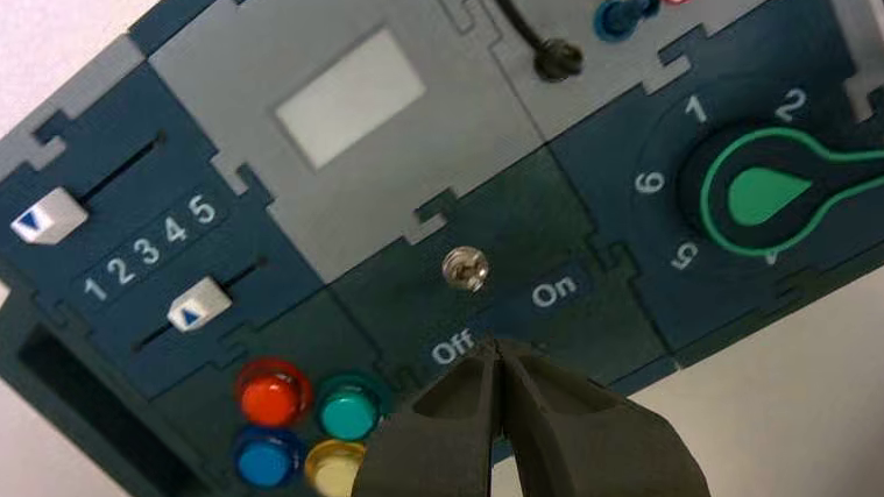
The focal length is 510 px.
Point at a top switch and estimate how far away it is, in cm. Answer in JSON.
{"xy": [466, 269], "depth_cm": 19.6}
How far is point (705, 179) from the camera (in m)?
0.165
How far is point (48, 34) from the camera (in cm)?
25.0
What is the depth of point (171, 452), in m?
0.227
